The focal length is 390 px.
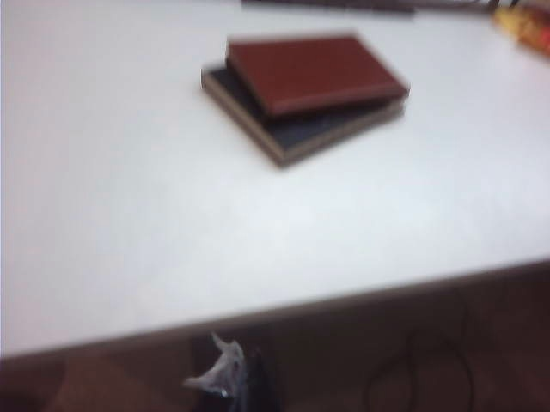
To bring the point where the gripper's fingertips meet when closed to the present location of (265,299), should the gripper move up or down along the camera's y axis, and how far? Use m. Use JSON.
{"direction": "down", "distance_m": 0.045}

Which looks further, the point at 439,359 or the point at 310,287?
the point at 439,359

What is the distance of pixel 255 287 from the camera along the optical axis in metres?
0.35

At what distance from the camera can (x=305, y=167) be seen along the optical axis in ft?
1.53

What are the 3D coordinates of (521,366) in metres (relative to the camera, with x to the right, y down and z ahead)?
(0.726, 0.484, 1.189)

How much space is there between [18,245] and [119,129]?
0.17 meters

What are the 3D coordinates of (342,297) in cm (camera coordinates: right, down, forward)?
(5.6, 8.5, 36.5)

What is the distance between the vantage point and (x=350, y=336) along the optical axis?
3.763ft

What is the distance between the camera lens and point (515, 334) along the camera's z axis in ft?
4.12

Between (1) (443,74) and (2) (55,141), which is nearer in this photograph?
(2) (55,141)

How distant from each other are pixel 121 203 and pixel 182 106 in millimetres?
169

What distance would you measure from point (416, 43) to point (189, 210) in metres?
0.58

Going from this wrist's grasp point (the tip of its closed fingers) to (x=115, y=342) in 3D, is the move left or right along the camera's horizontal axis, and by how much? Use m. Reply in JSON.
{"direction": "left", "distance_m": 0.122}

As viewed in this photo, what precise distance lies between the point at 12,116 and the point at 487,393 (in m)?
1.28

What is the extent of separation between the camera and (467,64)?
0.72 meters

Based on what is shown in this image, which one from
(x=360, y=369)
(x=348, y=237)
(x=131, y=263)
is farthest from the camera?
(x=360, y=369)

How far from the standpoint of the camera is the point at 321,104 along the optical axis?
0.48m

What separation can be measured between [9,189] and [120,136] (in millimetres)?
122

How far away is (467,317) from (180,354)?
0.90m

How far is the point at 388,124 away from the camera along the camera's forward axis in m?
0.55

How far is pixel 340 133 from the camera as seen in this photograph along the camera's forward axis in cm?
49.6

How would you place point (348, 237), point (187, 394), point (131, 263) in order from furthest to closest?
point (187, 394)
point (348, 237)
point (131, 263)

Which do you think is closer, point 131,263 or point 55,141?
point 131,263

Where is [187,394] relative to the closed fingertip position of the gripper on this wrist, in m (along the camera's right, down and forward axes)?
(-0.226, 0.429, 0.880)

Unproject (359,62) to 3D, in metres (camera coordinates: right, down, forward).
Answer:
(0.111, -0.208, 0.560)

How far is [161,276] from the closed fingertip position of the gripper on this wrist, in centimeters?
26.7

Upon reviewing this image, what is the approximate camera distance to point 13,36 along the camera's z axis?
0.52 meters
